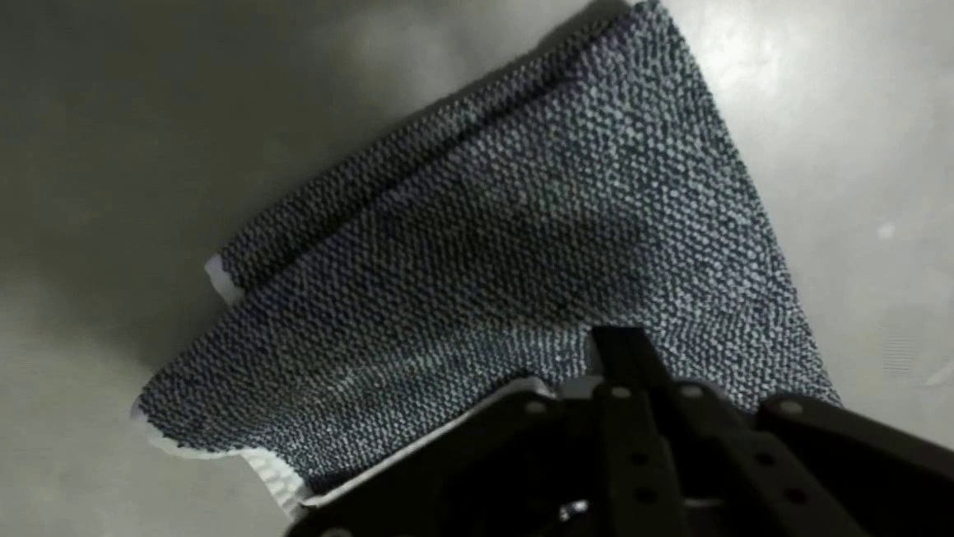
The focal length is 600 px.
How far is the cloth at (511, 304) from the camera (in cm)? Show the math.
Actual span ≈ 22.7 cm
Edge pixels: (182, 452), (756, 195)
Span in pixels = √((756 - 182)² + (452 - 195)²) = 629 px
Distance = focal length × actual span / span in pixels = 600 × 22.7 / 629 = 21.7 cm
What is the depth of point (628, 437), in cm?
10.4
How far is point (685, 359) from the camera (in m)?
0.23
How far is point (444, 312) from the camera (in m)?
0.22
